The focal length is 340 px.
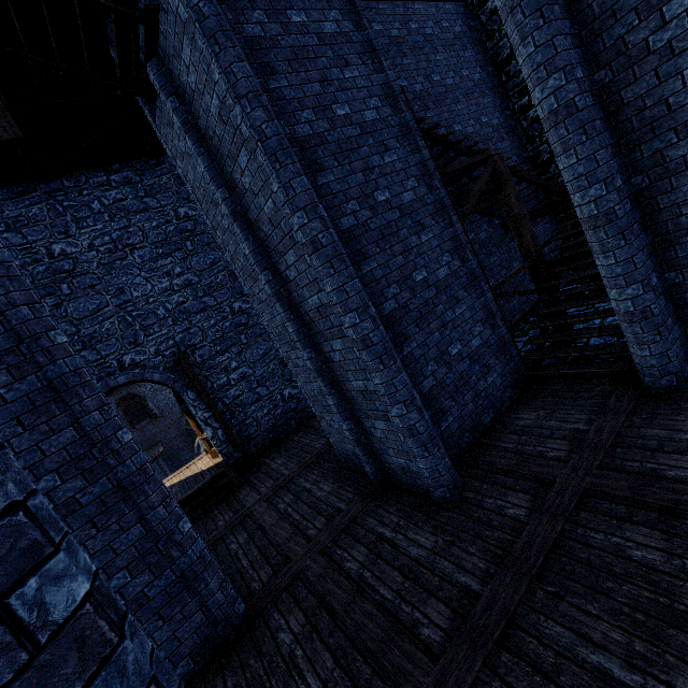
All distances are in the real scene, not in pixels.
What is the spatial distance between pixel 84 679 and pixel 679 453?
577 cm

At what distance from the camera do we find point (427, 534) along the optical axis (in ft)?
16.0

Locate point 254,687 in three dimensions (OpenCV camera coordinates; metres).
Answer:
(-1.06, 4.04, 4.05)

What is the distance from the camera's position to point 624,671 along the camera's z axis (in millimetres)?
2688

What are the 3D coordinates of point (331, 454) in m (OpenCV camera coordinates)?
(-0.32, 2.82, 8.80)

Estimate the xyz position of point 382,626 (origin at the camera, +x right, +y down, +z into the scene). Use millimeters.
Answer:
(437, 3230, 3938)

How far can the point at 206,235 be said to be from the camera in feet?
37.4

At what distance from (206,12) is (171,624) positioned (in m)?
7.68

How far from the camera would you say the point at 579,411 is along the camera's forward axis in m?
5.70

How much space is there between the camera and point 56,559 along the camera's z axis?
109 centimetres

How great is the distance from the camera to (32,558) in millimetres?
1042

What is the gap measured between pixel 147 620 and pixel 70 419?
108 inches

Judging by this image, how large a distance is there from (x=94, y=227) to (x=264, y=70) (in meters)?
7.74

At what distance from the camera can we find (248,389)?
37.8 ft

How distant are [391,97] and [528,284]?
7551 mm

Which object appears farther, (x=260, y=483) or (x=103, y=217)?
(x=103, y=217)

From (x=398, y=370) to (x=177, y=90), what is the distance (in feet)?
17.8

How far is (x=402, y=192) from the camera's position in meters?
6.11

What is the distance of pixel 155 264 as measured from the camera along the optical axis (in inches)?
415

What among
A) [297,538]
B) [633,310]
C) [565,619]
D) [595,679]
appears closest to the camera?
[595,679]

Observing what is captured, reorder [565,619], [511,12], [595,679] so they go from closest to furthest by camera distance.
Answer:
[595,679]
[565,619]
[511,12]

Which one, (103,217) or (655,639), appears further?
(103,217)

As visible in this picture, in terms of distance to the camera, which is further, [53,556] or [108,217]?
[108,217]
